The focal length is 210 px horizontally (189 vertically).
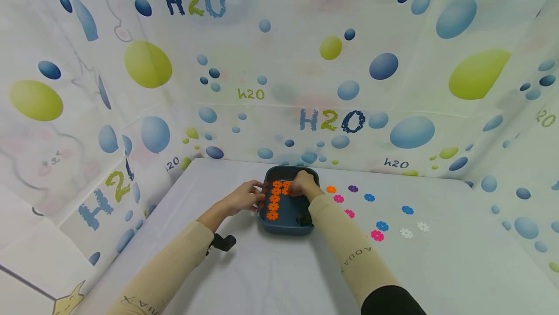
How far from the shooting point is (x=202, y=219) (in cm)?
41.6

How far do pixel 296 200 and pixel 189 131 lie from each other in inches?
17.80

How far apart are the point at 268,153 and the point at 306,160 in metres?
0.141

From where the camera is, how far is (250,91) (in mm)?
606

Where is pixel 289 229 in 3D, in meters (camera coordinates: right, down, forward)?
(0.010, 0.210, 0.543)

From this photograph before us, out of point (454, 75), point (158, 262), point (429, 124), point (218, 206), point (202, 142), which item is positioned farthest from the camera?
point (202, 142)

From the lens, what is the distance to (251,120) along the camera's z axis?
0.673 meters

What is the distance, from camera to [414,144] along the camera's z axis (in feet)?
2.220

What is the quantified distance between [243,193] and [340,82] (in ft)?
1.348

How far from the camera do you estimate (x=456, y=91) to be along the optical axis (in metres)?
0.550

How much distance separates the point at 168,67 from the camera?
1.948ft

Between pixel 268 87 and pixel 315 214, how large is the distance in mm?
398

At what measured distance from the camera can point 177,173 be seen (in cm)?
75.2

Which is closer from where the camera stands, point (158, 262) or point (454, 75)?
point (158, 262)

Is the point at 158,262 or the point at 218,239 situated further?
the point at 218,239

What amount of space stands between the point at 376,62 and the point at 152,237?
2.459 ft

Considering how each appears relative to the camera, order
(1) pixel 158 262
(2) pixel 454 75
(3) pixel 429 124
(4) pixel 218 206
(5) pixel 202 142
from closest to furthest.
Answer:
(1) pixel 158 262 < (4) pixel 218 206 < (2) pixel 454 75 < (3) pixel 429 124 < (5) pixel 202 142

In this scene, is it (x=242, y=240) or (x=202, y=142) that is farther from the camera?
(x=202, y=142)

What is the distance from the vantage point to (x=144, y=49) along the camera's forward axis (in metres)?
0.543

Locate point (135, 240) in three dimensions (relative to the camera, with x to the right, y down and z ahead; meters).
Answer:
(-0.373, 0.230, 0.520)

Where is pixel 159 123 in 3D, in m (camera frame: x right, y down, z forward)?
(-0.386, -0.113, 0.641)

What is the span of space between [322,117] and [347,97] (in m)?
0.098

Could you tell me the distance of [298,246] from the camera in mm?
528
